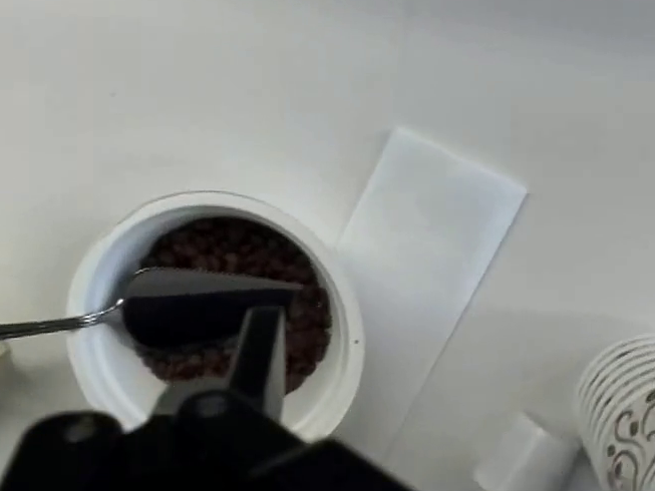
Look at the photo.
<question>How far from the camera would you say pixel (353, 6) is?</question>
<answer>about 38.8 centimetres</answer>
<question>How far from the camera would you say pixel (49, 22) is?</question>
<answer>about 40.8 centimetres</answer>
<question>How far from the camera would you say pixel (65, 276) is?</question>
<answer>about 44.2 centimetres</answer>
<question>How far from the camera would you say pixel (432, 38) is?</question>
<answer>about 38.7 centimetres</answer>
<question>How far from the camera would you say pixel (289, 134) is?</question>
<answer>about 40.8 centimetres</answer>
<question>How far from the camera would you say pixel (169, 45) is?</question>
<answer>about 40.4 centimetres</answer>
